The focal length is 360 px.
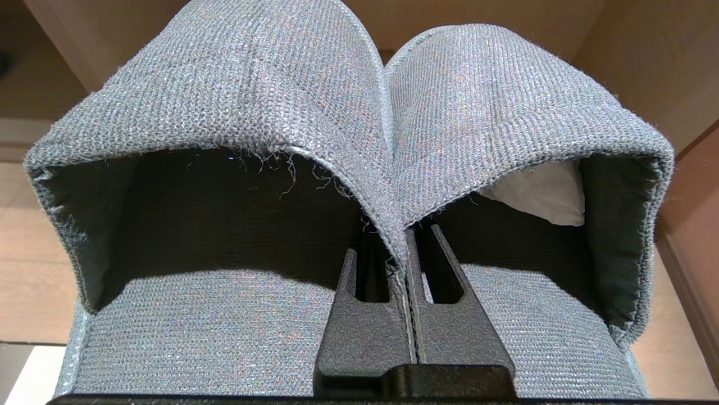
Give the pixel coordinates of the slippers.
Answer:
(253, 90)

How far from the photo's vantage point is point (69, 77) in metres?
0.91

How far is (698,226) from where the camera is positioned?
28.59 inches

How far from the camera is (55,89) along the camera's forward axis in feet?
2.94

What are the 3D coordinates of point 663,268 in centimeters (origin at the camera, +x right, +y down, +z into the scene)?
(64.2, 13.9, 76.1)

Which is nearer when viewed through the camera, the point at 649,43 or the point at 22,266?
the point at 22,266

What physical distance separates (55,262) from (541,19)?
1.36 m

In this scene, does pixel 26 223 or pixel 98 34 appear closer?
pixel 98 34

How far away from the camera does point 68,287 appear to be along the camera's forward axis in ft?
2.31

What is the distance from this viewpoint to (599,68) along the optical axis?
1.02 meters

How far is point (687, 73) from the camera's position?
0.74m

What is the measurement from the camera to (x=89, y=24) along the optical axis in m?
0.63

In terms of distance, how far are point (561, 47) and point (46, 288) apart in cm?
145.8

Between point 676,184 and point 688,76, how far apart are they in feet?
0.74

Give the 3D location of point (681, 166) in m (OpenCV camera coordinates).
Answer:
(0.684, -0.078, 0.764)

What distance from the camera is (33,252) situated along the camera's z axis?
0.74 m

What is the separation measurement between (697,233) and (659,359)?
0.887ft

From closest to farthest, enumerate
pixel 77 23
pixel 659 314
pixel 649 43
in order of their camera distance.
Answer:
pixel 77 23, pixel 659 314, pixel 649 43
